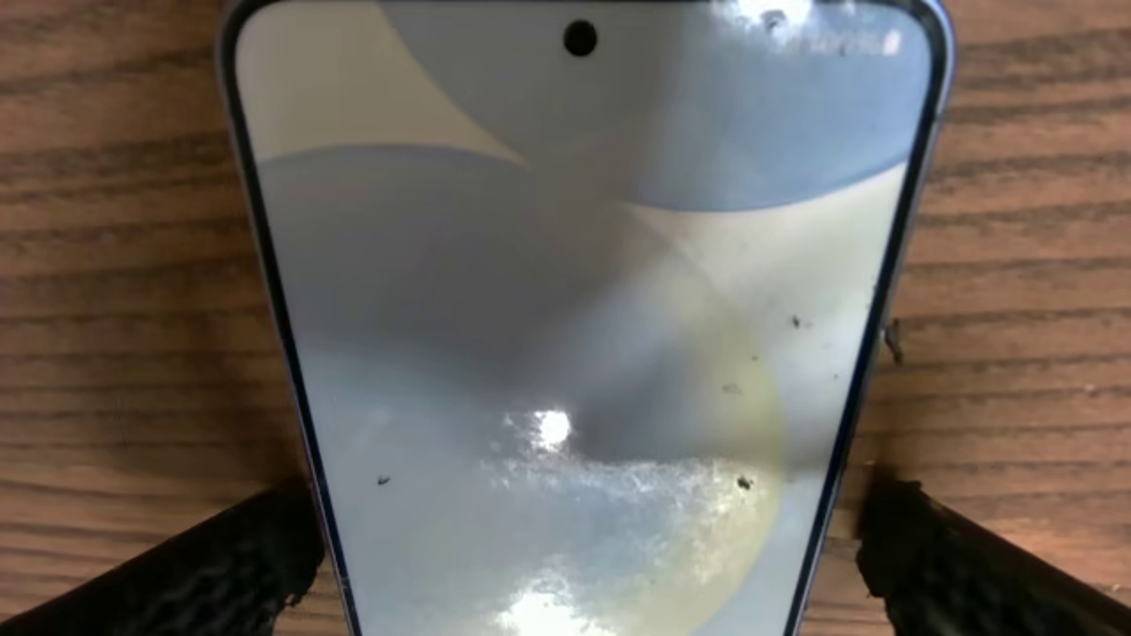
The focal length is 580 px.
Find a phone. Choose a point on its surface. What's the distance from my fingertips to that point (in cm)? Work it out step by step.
Where the fingertips would meet: pixel (561, 522), depth ~ 9.5 cm
Phone: pixel (584, 191), depth ~ 6.6 cm
Forward = object depth - fingertip depth = 6.6 - 9.5 = -2.9 cm
Right of the fingertips ~ 0.3 cm
Down from the fingertips ~ -4.8 cm
Straight-line distance = sqrt(forward**2 + right**2 + down**2) = sqrt((-2.9)**2 + 0.3**2 + (-4.8)**2) = 5.6 cm
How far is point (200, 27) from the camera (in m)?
0.064
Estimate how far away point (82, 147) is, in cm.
6.9
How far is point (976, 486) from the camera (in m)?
0.093
